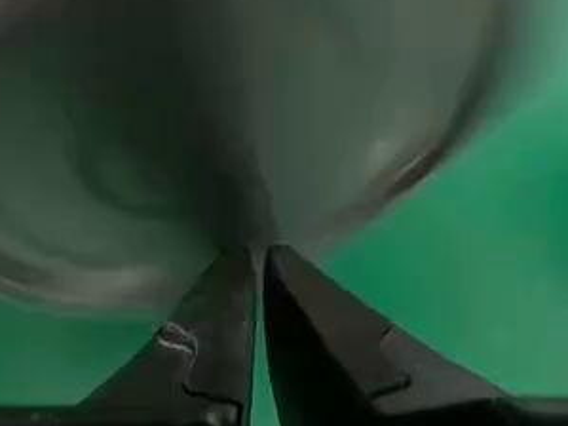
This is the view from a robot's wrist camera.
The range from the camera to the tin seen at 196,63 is 0.123 m.
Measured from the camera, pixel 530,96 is 0.154 m away.
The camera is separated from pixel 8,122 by 0.115 m.
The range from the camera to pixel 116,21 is 0.118 m.
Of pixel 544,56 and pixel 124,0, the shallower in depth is pixel 124,0.
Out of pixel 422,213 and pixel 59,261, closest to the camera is pixel 59,261.
